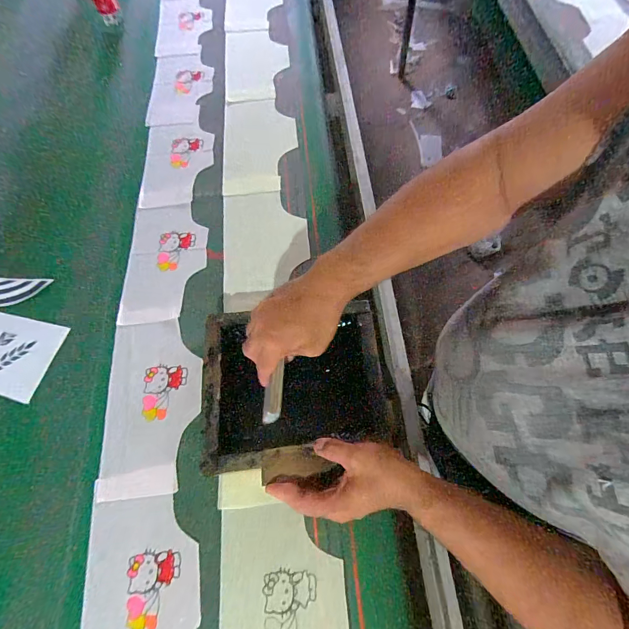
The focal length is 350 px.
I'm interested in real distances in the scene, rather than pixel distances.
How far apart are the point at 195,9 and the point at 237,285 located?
910mm

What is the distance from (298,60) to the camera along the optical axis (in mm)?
895

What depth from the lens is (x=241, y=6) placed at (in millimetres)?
1002

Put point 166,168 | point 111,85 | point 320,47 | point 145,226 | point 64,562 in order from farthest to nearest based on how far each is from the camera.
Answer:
point 111,85
point 320,47
point 166,168
point 145,226
point 64,562

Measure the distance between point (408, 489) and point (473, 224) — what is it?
295mm

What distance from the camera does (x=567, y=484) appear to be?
10.07 inches

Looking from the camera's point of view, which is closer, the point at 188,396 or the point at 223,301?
the point at 188,396

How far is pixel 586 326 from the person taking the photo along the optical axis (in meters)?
0.235

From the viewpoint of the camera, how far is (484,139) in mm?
358

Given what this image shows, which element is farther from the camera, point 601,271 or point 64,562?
point 64,562

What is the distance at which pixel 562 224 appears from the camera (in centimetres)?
26.7

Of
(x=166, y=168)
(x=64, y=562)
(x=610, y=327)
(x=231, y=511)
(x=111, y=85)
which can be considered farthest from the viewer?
(x=111, y=85)

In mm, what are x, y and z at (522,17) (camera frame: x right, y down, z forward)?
(604, -854, 1017)

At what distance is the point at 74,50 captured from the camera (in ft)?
4.816

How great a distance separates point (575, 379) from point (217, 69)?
1.011m

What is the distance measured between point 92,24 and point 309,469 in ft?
6.141

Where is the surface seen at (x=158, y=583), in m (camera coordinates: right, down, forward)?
(-0.194, 0.336, 0.428)

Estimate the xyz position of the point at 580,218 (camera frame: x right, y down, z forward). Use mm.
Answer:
(196, -69, 250)

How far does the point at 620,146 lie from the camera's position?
0.230 metres

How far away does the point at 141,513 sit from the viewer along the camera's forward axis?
0.462m

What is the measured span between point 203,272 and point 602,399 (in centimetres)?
57.0

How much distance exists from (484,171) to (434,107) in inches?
89.98

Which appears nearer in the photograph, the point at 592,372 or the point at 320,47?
the point at 592,372
